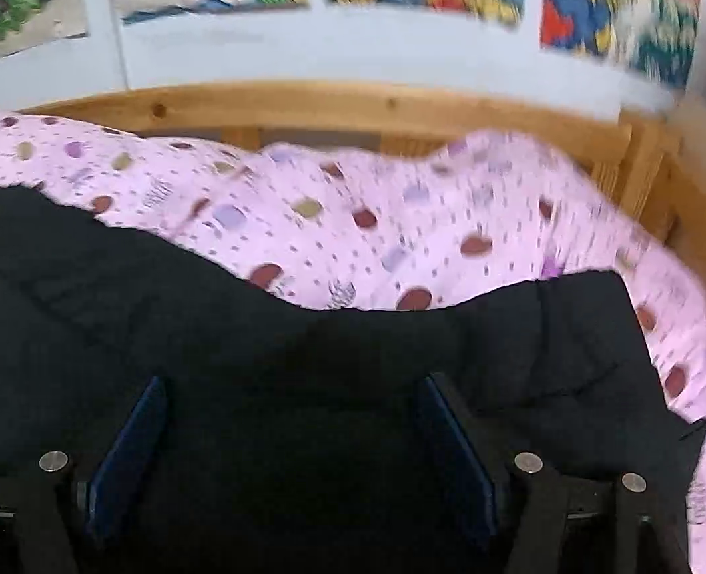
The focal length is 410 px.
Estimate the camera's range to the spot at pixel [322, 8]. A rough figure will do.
39 cm.
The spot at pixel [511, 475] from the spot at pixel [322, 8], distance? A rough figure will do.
48 cm.
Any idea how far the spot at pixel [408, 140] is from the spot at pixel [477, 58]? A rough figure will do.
14 cm.
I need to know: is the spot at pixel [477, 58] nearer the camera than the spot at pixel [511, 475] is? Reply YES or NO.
NO.
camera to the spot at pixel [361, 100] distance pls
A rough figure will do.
40 cm.
